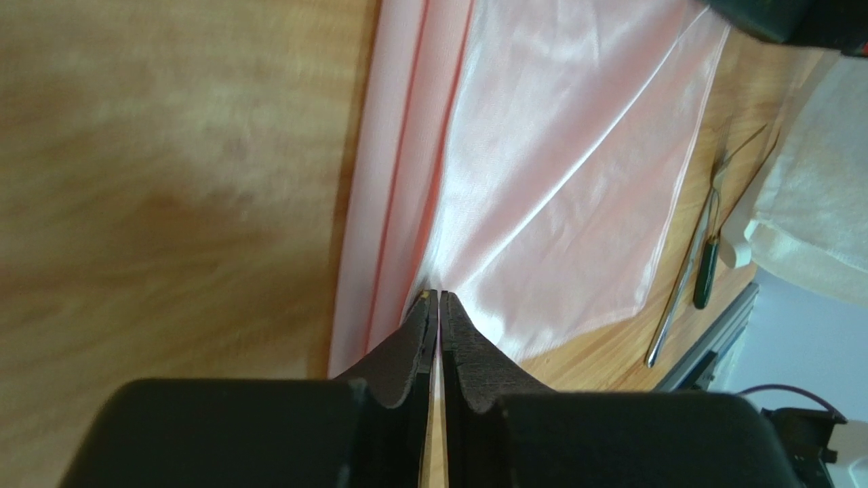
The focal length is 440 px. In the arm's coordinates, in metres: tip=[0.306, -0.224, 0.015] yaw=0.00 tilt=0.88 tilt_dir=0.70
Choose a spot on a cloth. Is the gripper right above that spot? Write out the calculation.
Cloth: at (538, 95)
Spot straight below the gripper: (423, 297)
Gap right in the image ≈ 0.053 m
Gap up in the image ≈ 0.067 m
Image right, in the arm's axes = (cos(yaw), sin(yaw)) = (cos(0.00), sin(0.00)) = (1.000, 0.000)
Image up, in the arm's axes = (-sin(yaw), cos(yaw)) = (0.000, 1.000)
Move = gap right × image right + gap up × image up = 0.053 × (1.000, 0.000) + 0.067 × (0.000, 1.000) = (0.053, 0.067) m
Target = tip + move = (0.306, -0.224) + (0.053, 0.067) = (0.359, -0.157) m
Length of the move = √(0.053² + 0.067²) = 0.085 m
Lined up (within 0.02 m)? 0.085 ≥ 0.02, so no
